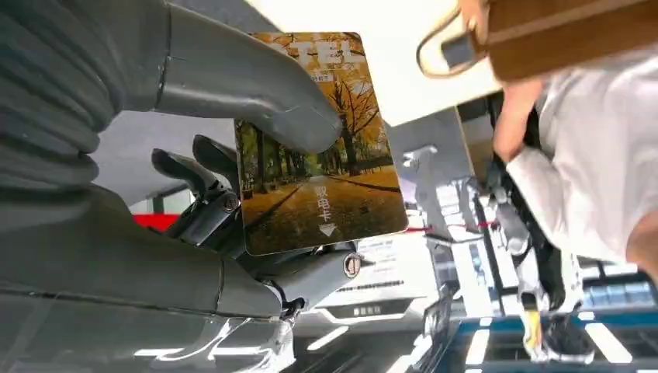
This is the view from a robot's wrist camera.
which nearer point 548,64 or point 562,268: Point 548,64
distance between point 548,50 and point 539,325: 191 centimeters
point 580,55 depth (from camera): 21 centimeters
